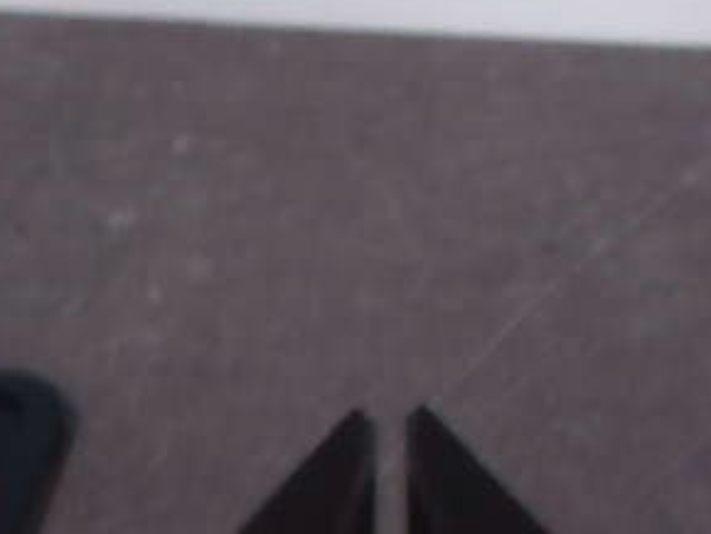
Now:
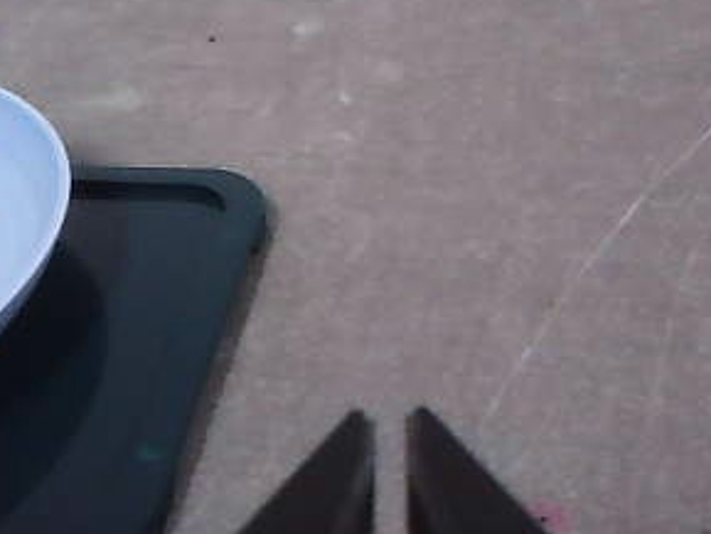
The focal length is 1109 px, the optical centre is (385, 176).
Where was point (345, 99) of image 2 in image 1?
[155, 296]
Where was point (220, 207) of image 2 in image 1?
[18, 414]
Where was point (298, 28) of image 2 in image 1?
[111, 220]
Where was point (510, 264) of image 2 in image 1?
hidden
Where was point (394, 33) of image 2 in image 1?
[207, 227]
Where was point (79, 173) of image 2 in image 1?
out of view
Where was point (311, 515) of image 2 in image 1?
on the gripper
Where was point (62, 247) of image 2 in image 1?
out of view
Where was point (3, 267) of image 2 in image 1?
out of view
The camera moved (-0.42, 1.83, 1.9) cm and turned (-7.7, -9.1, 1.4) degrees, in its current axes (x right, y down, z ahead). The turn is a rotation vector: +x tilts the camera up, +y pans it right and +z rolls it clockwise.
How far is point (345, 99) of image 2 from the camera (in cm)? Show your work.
Same point in image 1: (155, 296)
Lens distortion: small
With the camera's turn undone = (155, 296) rotated by (7.7, 9.1, -1.4) degrees = (336, 149)
Shift in y = 149 - 99 = 50 px
Pixels from centre = 149 - 176 = -27 px
Depth = (focal length * move down - pixels from centre * move ahead) / shift = (1109 * 1.83 - (-27) * 1.9) / 50 = (2029.47 - (-51.3)) / 50 = 2080.77 / 50 = 41.6 cm
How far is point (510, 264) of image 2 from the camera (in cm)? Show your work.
Same point in image 1: hidden, so can't triangulate
Estimated depth ≈ 33.8 cm
